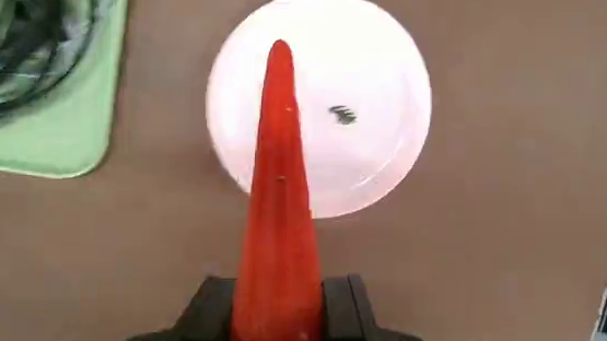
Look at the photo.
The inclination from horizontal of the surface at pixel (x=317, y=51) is 5°.
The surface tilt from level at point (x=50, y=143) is 1°.
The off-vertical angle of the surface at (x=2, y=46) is 71°.
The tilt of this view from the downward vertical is 12°.
